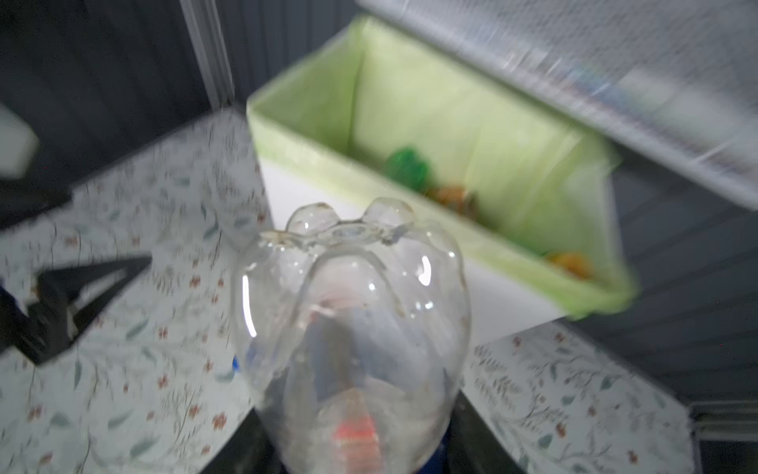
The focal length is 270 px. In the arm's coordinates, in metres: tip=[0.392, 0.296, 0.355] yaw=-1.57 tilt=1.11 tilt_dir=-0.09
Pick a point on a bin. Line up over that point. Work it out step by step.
Bin: pixel (377, 94)
Going straight down, the gripper lands at: (316, 425)
Offset right in the picture ≈ 0.035 m
Offset up in the picture ≈ 0.330 m
Picture right, in the arm's axes = (cos(yaw), sin(yaw)) = (cos(-1.57), sin(-1.57)) = (0.001, -1.000)
Picture up, in the arm's axes = (-sin(yaw), cos(yaw)) = (1.000, 0.001)
Move = offset right · picture right + offset up · picture up = 0.035 · (0.001, -1.000) + 0.330 · (1.000, 0.001) = (0.330, -0.035) m
Goal = tip + move = (0.392, 0.296) + (0.330, -0.035) = (0.722, 0.261) m
Distance to move = √(0.330² + (-0.035)²) = 0.332 m
Lined up before moving (within 0.02 m)? 0.332 ≥ 0.02, so no
